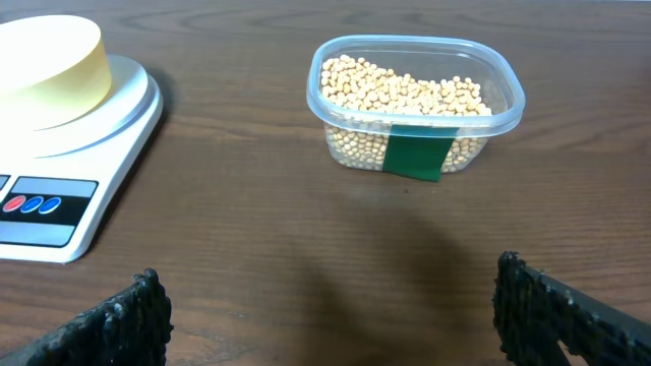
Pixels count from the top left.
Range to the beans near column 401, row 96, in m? 0.271
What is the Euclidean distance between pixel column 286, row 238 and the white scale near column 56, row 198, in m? 0.175
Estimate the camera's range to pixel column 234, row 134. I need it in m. 0.319
